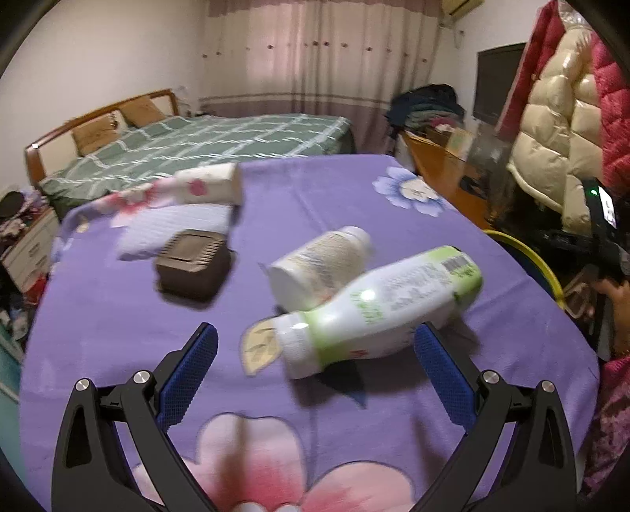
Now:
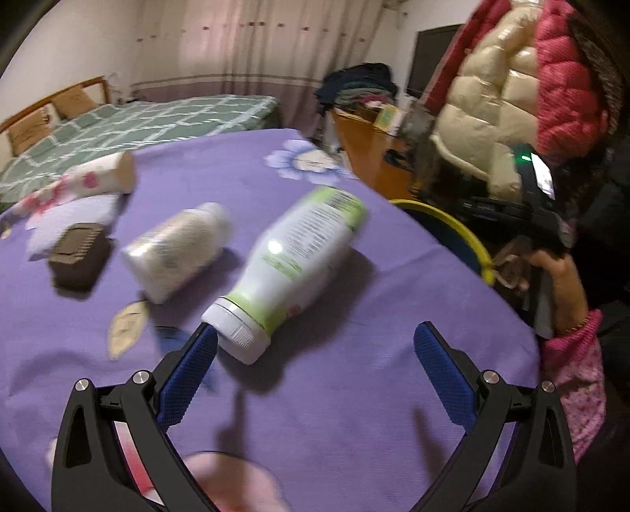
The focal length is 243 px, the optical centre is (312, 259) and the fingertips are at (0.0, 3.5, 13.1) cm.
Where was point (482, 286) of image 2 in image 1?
[561, 314]
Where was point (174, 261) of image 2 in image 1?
[332, 281]
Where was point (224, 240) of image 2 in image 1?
[367, 263]
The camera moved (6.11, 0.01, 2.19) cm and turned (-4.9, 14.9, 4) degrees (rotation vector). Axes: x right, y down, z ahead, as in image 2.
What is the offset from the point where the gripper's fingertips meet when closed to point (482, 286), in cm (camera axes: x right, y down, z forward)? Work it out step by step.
In image 1: (561, 314)
Lens distortion: too large to triangulate
Depth ≈ 21.6 cm
Right of the camera ≈ 18.6 cm
Down from the camera ≈ 2.9 cm
Offset = (right, down, depth) − fingertips = (18.6, 2.9, 21.6) − (0.0, 3.5, 13.1) = (18.6, -0.6, 8.5) cm
Between the fingers? no
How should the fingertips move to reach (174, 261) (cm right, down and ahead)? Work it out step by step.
In image 1: (332, 281)
Lens distortion: too large to triangulate
Depth ≈ 13.9 cm
Right of the camera ≈ -9.0 cm
Down from the camera ≈ 0.1 cm
Offset = (right, down, depth) − fingertips = (-9.0, 0.1, 13.9) − (0.0, 3.5, 13.1) = (-9.0, -3.4, 0.8) cm
Between the fingers? no
